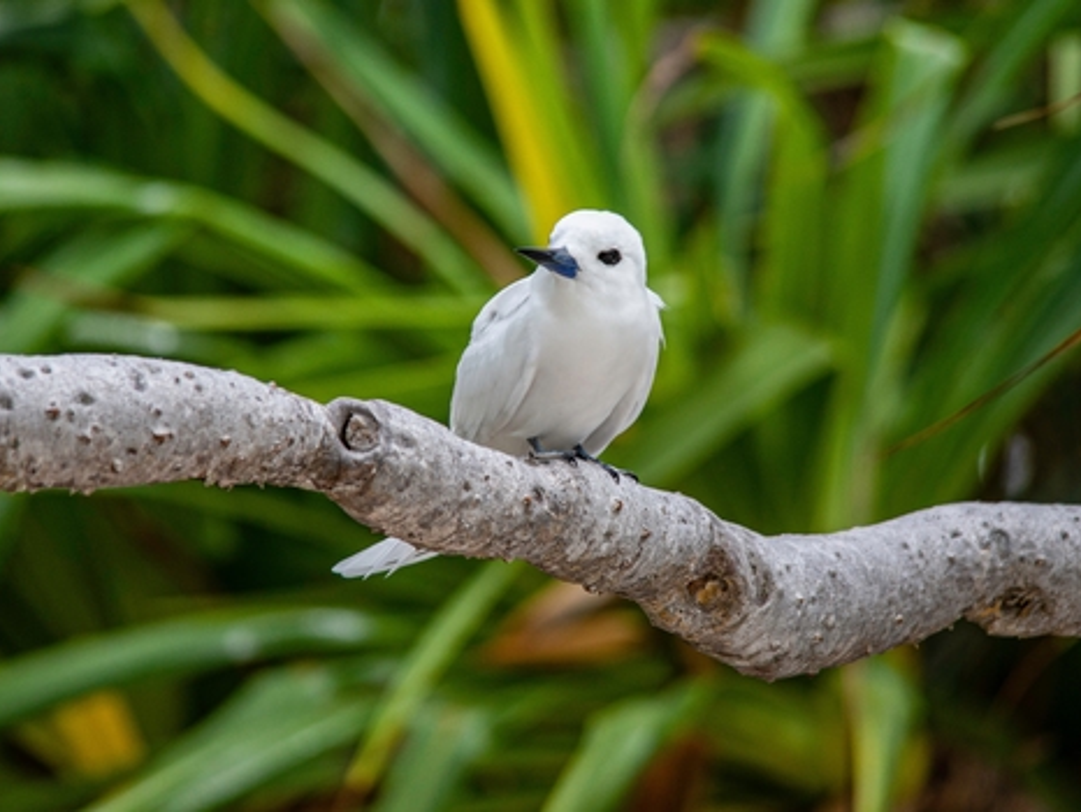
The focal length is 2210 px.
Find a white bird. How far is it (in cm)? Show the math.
Location: (555, 356)
Opposite edges: (369, 574), (639, 235)
Size in the image = sqrt((639 - 369)^2 + (574 - 235)^2) = 433 px
Real size ≈ 19.0 cm
Depth = focal length * real size / size in the image = 2210 * 19.0 / 433 = 97.0 cm
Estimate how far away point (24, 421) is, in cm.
65.3
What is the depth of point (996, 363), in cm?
130.1
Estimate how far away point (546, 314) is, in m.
0.96
